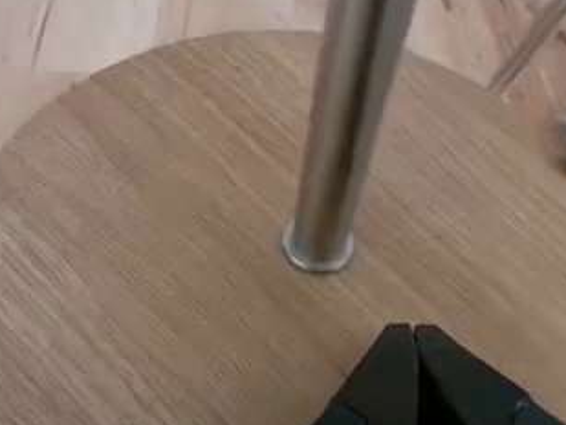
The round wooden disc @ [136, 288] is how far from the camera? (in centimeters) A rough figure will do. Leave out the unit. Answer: 11
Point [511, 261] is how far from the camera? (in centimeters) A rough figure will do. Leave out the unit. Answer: 12
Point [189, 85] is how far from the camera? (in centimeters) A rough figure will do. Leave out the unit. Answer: 14
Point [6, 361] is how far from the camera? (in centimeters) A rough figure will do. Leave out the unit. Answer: 10
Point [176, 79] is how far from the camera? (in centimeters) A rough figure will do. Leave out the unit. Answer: 14
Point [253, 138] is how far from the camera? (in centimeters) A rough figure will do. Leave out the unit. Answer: 13
